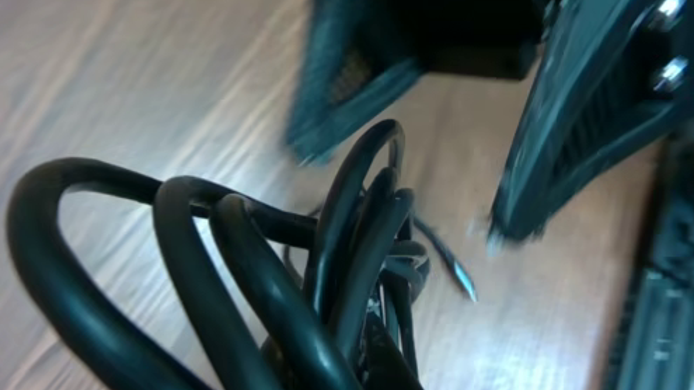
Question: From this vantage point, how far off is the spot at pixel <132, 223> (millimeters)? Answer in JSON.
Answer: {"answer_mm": 315}

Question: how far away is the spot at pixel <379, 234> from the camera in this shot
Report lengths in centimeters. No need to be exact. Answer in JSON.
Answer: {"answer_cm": 10}

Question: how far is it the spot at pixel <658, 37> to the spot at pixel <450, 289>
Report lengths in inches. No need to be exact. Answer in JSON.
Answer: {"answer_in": 10}

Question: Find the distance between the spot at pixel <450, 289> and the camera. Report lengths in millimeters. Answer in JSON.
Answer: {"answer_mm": 353}

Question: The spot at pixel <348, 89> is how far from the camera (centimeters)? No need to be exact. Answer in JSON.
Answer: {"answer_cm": 18}

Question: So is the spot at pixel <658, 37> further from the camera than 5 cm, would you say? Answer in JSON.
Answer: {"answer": true}

